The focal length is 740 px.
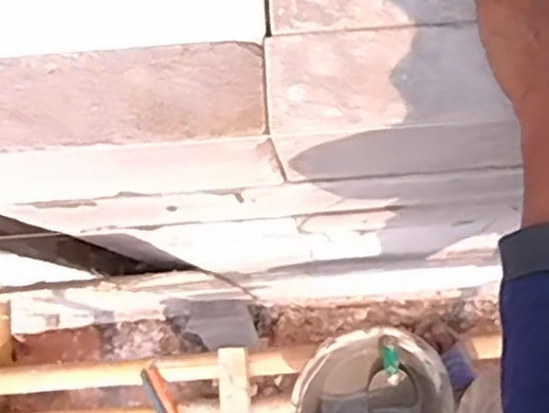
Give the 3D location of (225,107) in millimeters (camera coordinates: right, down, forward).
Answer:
(-35, -72, 536)

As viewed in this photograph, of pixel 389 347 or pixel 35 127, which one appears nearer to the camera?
pixel 35 127

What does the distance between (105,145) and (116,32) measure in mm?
85

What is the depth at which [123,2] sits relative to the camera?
1.804 feet

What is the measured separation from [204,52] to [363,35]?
11.6 cm

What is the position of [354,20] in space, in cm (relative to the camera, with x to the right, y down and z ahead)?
(5.9, -13.5, 53.3)

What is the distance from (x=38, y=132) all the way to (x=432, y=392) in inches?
41.15

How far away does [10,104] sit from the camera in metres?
0.549

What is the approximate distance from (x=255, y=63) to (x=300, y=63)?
0.034 metres

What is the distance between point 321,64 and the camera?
0.531 m

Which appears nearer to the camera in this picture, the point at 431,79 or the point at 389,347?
the point at 431,79

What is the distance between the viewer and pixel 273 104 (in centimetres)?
53.1

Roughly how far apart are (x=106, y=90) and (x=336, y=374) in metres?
0.983

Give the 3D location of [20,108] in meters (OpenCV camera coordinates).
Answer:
(-0.184, -0.071, 0.547)

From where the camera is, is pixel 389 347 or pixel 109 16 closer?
pixel 109 16

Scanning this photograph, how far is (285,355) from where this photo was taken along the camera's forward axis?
1493 mm

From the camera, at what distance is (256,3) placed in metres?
0.545

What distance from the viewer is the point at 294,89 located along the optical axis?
529mm

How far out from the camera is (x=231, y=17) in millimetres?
549

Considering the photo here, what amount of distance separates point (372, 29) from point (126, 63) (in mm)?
182

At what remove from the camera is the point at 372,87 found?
53.0 cm
